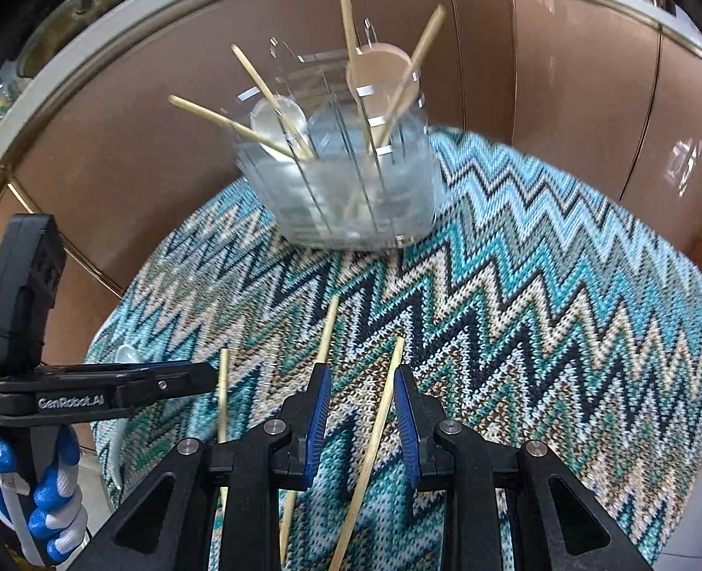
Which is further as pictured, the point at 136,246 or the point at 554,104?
the point at 554,104

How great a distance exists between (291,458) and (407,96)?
0.185m

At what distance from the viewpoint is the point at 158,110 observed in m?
0.264

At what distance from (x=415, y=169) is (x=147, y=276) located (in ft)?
1.065

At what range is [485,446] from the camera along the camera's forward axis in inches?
2.49

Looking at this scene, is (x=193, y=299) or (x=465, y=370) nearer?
(x=465, y=370)

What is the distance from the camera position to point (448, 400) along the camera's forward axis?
0.152 meters

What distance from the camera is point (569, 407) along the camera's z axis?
4.94 inches

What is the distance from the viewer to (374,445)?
146 mm

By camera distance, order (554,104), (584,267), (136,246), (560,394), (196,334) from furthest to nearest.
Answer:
1. (554,104)
2. (136,246)
3. (196,334)
4. (584,267)
5. (560,394)

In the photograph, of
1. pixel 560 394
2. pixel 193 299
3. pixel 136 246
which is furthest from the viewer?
pixel 136 246

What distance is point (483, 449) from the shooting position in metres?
0.062

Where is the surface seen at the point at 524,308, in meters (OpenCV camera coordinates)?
(0.117, 0.015, 0.170)

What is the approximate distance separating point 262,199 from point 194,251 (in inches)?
5.59

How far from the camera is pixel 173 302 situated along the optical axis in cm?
25.9

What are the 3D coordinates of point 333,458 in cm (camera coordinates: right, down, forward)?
(-1.1, 10.1, 14.8)

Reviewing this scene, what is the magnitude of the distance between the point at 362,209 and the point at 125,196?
35.7 centimetres

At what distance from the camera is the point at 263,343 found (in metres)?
0.205

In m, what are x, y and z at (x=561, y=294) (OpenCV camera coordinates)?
(0.151, 0.005, 0.167)

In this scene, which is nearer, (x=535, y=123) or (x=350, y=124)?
(x=350, y=124)

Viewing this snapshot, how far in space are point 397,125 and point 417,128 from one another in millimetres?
16

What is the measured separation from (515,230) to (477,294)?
2.96 inches

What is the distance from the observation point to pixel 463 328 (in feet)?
0.573
